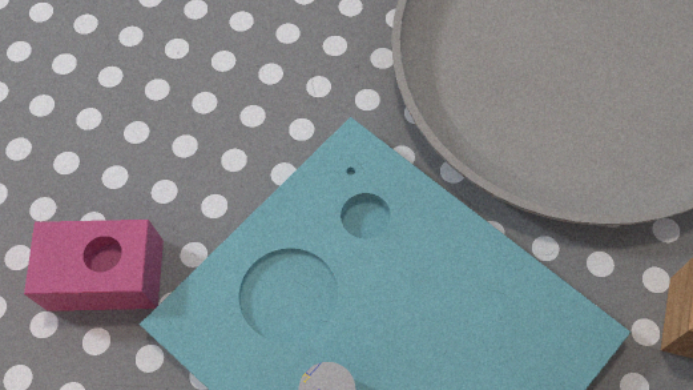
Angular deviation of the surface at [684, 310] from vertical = 0 deg
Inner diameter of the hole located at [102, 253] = 20 mm
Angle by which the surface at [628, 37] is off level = 0 deg
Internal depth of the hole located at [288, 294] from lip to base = 4 mm
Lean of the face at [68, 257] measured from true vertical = 90 deg
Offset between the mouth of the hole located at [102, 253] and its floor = 12 mm
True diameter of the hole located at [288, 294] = 53 mm
